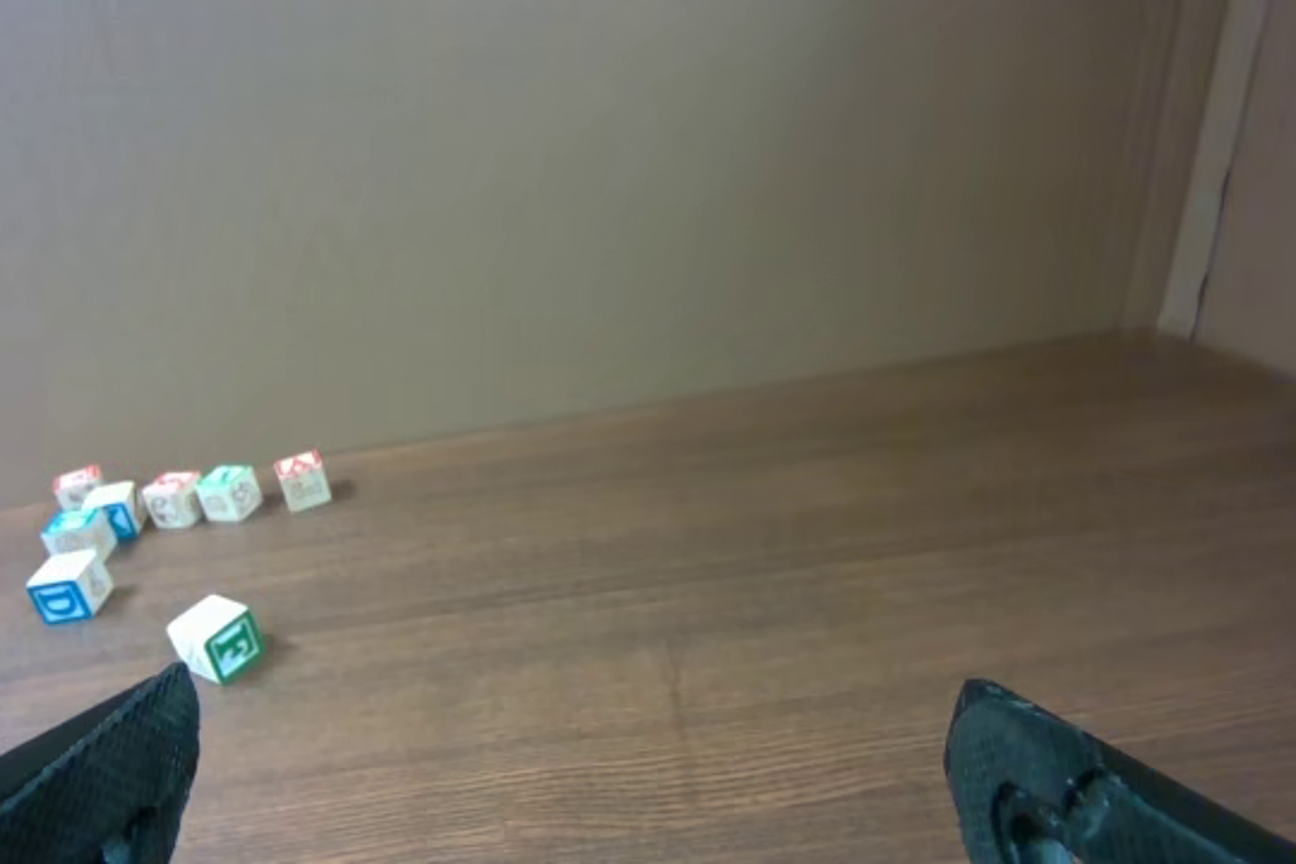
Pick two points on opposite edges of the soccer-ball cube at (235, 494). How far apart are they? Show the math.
Actual span ≈ 4.0 cm
Edge pixels: (200, 494), (260, 494)
Apparent span = 260 − 200 = 60 px
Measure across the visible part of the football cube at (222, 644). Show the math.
Actual span ≈ 4.1 cm
Edge pixels: (193, 608), (243, 670)
Apparent span = √((243 − 193)² + (670 − 608)²) = 80 px
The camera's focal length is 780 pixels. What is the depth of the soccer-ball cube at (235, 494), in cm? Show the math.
Depth = focal length × actual span ÷ apparent span = 780 × 4.0 ÷ 60 = 52.0 cm
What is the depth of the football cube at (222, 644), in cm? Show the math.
Depth = focal length × actual span ÷ apparent span = 780 × 4.1 ÷ 80 = 40.0 cm
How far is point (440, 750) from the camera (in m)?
0.34
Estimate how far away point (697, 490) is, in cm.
51.3
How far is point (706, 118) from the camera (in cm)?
56.8
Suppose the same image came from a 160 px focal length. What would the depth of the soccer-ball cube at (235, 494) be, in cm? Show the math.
Depth = focal length × actual span ÷ apparent span = 160 × 4.0 ÷ 60 = 10.7 cm
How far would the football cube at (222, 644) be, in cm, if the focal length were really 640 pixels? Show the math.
Depth = focal length × actual span ÷ apparent span = 640 × 4.1 ÷ 80 = 32.8 cm
